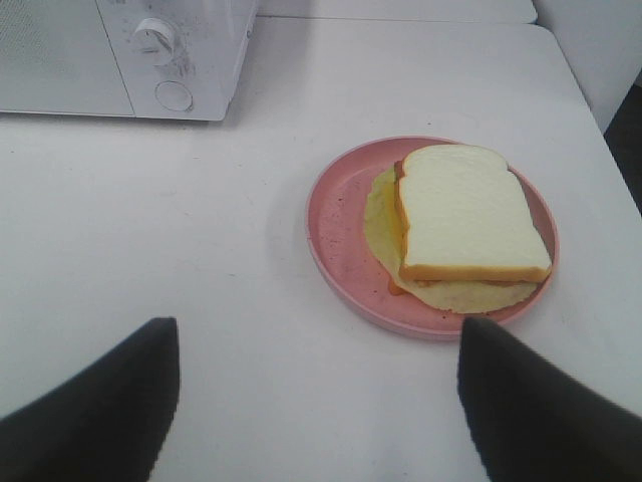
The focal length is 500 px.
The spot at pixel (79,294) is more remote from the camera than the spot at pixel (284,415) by six centimetres.
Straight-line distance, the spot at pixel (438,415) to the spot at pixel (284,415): eleven centimetres.
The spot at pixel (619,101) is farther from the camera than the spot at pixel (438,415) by twenty-two centimetres.
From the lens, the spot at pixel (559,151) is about fifty-three centimetres away.
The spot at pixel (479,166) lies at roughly forty-three centimetres from the camera.
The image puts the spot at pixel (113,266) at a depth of forty-three centimetres.
